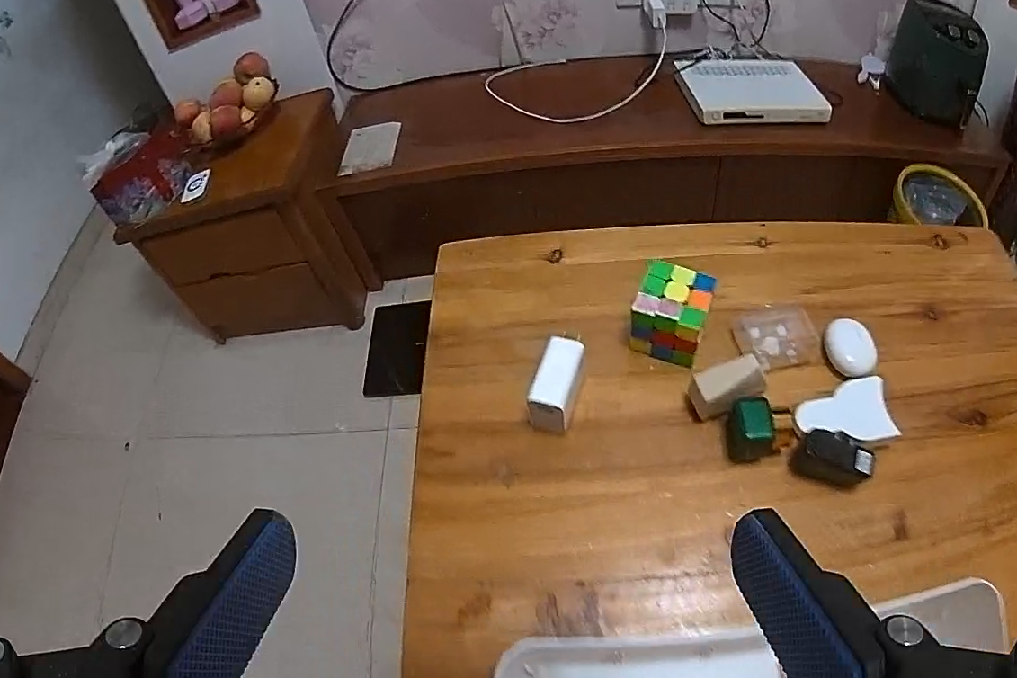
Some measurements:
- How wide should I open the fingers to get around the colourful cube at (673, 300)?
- 5.4cm
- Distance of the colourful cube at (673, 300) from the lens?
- 39.5cm
